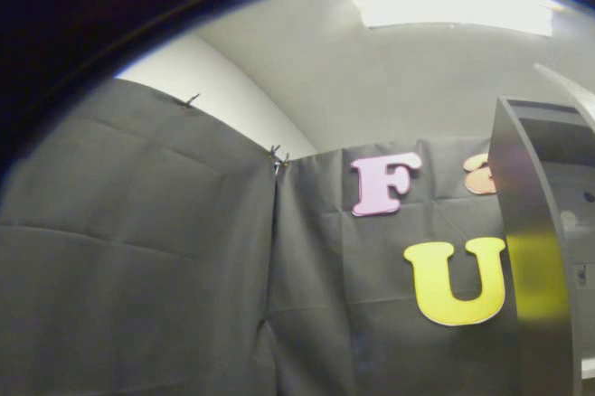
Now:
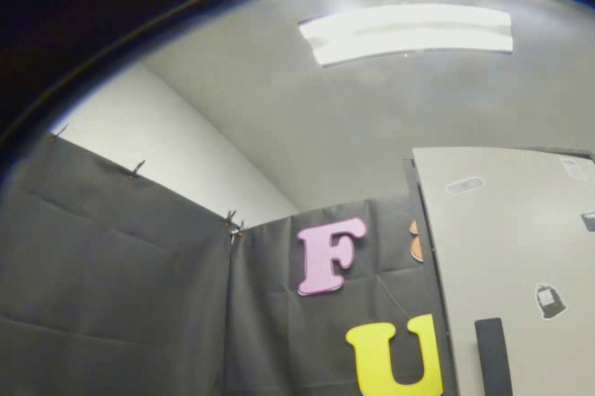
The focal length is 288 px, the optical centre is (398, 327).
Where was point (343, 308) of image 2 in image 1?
[399, 229]
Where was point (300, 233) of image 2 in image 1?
[354, 162]
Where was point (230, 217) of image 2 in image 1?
[273, 150]
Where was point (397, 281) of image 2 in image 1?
[453, 208]
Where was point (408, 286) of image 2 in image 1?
[464, 212]
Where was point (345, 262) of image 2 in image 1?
[402, 188]
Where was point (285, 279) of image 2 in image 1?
[337, 202]
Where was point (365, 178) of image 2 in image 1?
[395, 126]
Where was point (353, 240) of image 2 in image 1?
[408, 170]
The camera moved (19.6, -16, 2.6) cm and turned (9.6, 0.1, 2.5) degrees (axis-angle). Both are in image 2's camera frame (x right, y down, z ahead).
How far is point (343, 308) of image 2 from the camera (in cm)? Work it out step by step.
In image 1: (399, 229)
Lens distortion: too large to triangulate
Depth ≈ 104.9 cm
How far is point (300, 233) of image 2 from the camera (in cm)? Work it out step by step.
In image 1: (354, 162)
Lens distortion: too large to triangulate
Depth ≈ 116.2 cm
